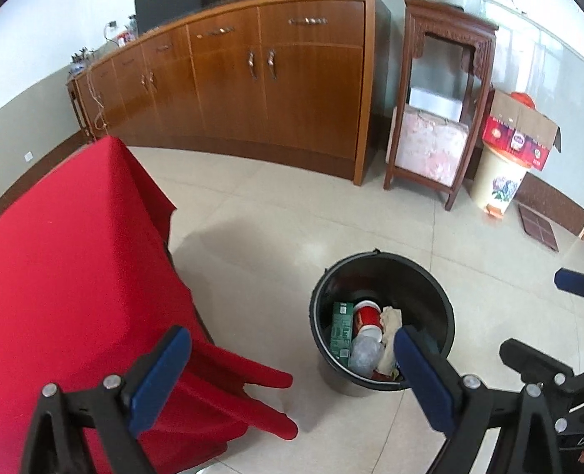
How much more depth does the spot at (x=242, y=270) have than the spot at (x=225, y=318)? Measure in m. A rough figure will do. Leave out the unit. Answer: 0.11
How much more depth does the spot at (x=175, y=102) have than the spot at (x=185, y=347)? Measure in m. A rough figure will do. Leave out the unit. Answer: 1.02
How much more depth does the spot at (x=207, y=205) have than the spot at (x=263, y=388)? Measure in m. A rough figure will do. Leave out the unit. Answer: 0.46
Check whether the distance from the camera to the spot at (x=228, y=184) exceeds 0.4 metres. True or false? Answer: True
